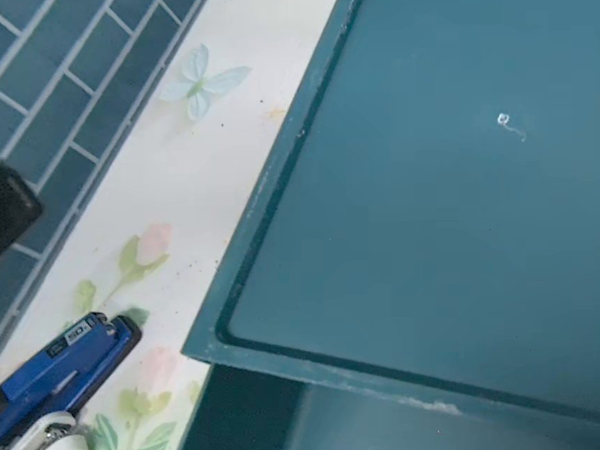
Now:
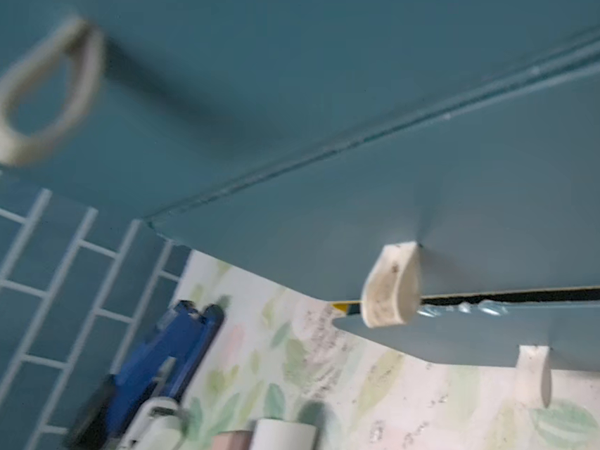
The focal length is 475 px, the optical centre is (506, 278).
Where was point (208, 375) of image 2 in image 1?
[120, 394]
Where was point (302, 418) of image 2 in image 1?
out of view
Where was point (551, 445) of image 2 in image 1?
out of view
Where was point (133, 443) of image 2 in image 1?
out of view
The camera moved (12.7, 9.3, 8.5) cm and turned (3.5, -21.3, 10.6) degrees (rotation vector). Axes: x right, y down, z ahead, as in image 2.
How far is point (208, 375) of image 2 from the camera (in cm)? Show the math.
In image 1: (120, 394)
Lens distortion: small, but non-square pixels can throw off triangulation
Depth: about 44.0 cm
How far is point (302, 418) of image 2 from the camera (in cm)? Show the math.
In image 1: out of view, so can't triangulate
Depth: about 33.3 cm
